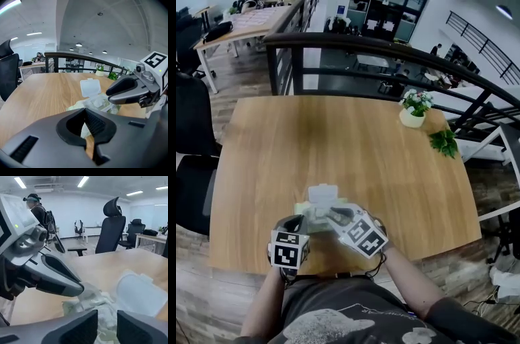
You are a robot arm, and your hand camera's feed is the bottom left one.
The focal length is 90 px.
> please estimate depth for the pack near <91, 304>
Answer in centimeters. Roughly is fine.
Looks like 15 cm.
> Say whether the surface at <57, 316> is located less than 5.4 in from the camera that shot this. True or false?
false
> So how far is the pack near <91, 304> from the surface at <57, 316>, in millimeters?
Somewhere around 109 mm.
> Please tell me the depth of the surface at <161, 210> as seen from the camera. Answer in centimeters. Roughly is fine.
I'd estimate 345 cm.
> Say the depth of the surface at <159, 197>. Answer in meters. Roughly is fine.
About 3.31 m from the camera.
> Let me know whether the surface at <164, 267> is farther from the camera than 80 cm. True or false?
false
